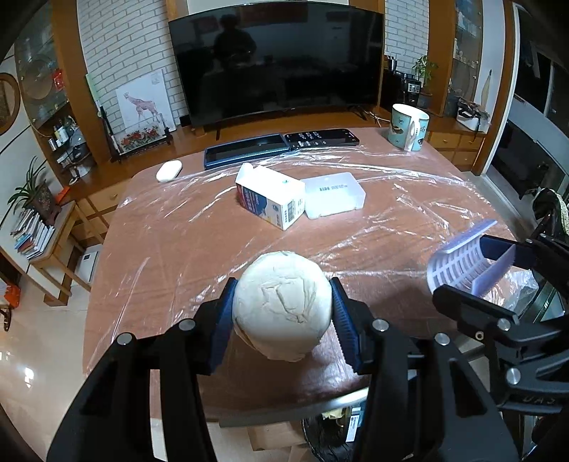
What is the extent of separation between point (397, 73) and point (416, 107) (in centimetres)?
39.9

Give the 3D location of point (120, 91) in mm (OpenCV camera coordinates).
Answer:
(-1197, -1039, 1019)

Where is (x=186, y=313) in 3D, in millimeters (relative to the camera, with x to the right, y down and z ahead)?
(-102, 86, 204)

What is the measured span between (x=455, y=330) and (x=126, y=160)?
5.651ft

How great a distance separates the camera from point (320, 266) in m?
0.23

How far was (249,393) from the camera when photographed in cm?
15.2

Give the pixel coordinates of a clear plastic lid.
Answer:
(334, 194)

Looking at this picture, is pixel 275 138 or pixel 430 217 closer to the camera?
pixel 430 217

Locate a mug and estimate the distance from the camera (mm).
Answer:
(409, 126), 341 mm

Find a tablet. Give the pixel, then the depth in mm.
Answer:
(245, 149), 376 mm

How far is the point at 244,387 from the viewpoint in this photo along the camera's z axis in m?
0.16

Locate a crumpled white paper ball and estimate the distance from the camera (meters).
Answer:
[281, 302], 0.099 meters

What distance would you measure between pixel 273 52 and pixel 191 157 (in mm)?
964

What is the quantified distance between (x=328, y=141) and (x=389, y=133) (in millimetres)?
149

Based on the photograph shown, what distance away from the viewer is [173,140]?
1.21 meters

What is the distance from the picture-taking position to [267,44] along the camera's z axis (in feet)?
2.79

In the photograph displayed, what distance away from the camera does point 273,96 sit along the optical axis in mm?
1099

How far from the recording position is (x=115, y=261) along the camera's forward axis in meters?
0.25

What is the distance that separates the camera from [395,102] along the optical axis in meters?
1.23

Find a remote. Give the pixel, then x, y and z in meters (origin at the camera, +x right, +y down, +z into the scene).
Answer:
(320, 137), at (0.077, -0.191, 0.406)

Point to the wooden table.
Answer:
(178, 249)

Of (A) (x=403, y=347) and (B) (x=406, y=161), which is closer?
(A) (x=403, y=347)

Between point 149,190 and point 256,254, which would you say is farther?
point 149,190
